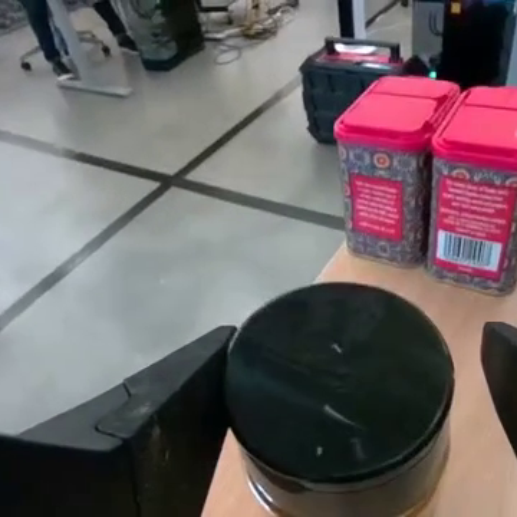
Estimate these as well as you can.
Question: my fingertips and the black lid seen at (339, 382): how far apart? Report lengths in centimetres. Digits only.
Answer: 2.5

